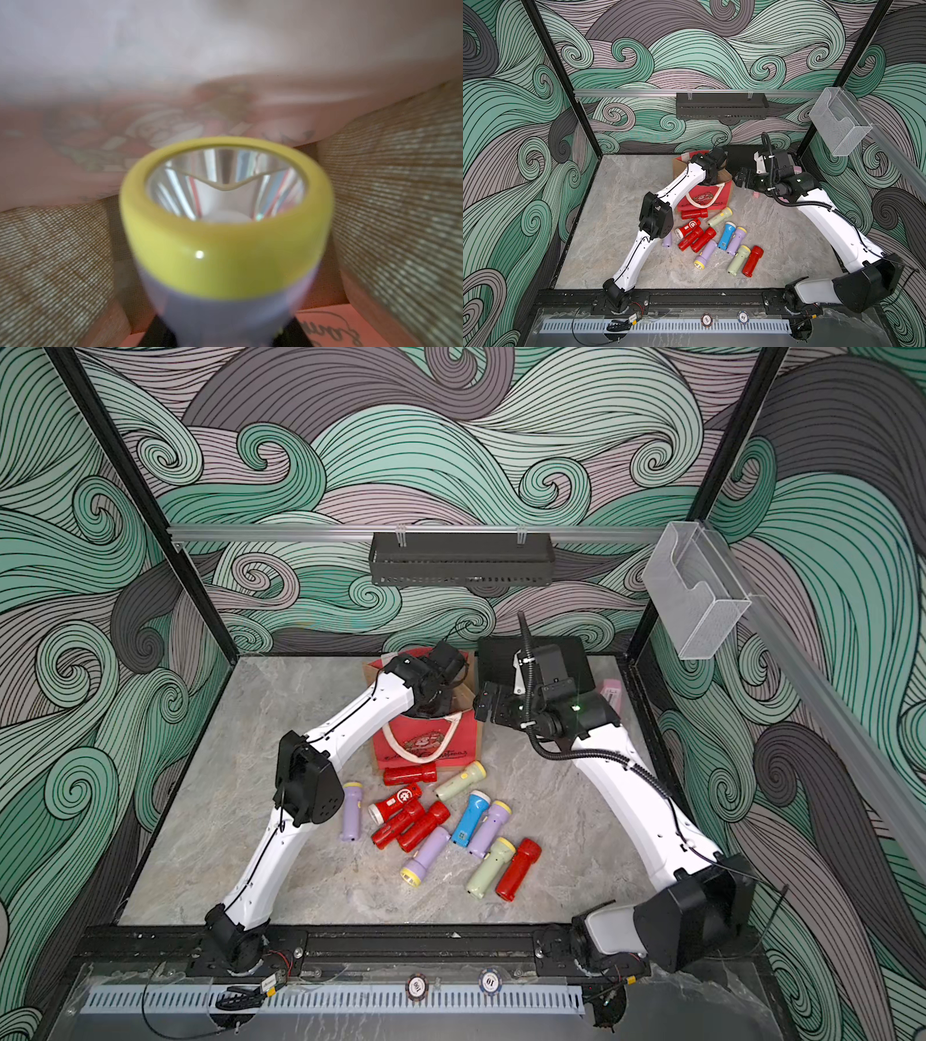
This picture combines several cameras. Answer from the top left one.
The depth of the point at <444, 183> is 2.5 inches.
The depth of the point at <214, 298> is 2.4 inches.
The depth of the point at <27, 323> is 3.1 inches.
The depth of the point at <22, 288> is 3.3 inches.
The depth of the point at <82, 51> is 1.8 inches.
